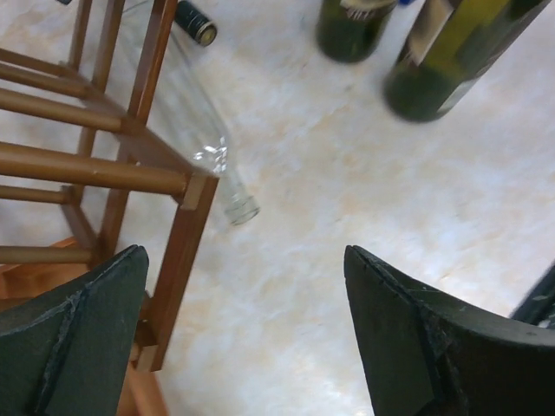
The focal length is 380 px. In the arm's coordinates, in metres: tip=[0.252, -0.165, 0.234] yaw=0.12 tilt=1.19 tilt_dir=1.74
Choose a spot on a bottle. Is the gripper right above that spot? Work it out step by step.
Bottle: pixel (352, 22)
Going straight down, the gripper lands at: (272, 299)
Error right in the image ≈ 0.086 m
Error up in the image ≈ 0.253 m
Image right, in the arm's axes = (cos(yaw), sin(yaw)) = (cos(0.12), sin(0.12)) = (0.993, 0.120)
Image up, in the arm's axes = (-sin(yaw), cos(yaw)) = (-0.120, 0.993)
Move = error right × image right + error up × image up = 0.086 × (0.993, 0.120) + 0.253 × (-0.120, 0.993) = (0.055, 0.262) m
Target = tip + move = (0.252, -0.165) + (0.055, 0.262) = (0.307, 0.097) m
Length of the move = √(0.055² + 0.262²) = 0.268 m
Lined up (within 0.02 m)? 0.268 ≥ 0.02, so no
